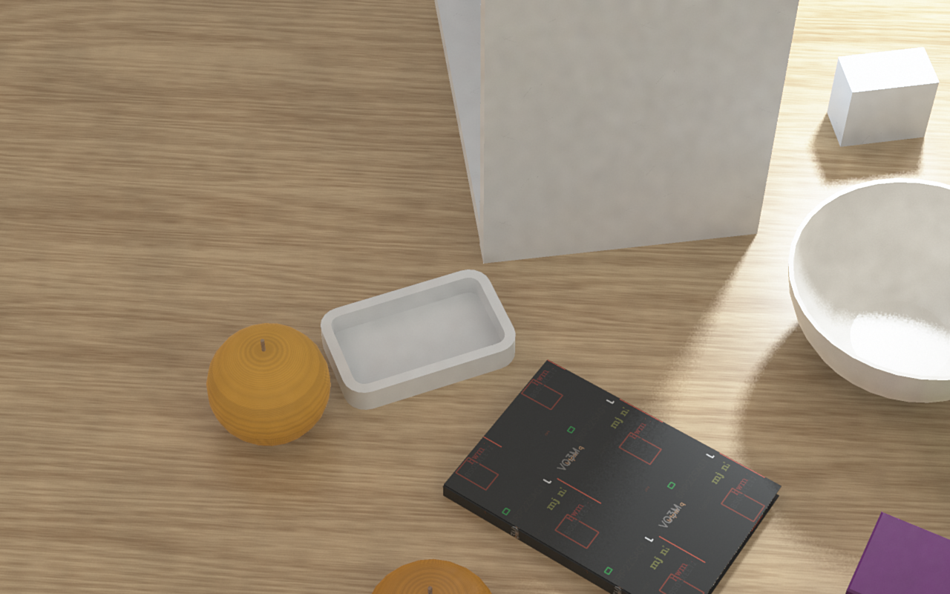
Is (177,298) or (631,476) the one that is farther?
(177,298)

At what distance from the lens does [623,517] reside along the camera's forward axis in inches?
47.10

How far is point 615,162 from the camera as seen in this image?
4.205 ft

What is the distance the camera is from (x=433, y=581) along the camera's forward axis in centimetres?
109.5

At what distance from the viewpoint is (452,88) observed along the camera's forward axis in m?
1.445

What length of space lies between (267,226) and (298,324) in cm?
9.5

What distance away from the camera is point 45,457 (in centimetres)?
124.0

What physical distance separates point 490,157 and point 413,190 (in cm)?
14.2

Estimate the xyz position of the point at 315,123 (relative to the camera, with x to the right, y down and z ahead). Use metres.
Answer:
(-0.122, -0.132, 1.433)

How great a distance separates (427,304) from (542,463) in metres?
0.160

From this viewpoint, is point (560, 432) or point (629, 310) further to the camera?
point (629, 310)

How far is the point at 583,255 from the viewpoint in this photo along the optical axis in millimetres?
1350

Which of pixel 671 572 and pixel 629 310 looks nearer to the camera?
pixel 671 572

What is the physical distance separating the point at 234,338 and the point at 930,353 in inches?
18.72

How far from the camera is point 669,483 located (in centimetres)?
121.3

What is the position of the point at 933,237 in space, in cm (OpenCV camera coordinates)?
(32.2, -4.1, 131.5)

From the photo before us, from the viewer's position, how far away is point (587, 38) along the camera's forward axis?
118.7 cm
